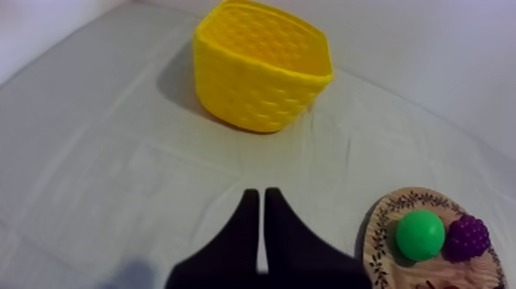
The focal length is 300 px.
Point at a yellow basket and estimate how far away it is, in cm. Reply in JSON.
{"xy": [253, 99], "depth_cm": 38.1}
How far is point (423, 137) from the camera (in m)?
0.591
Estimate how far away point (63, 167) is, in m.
0.302
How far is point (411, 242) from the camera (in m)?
0.321
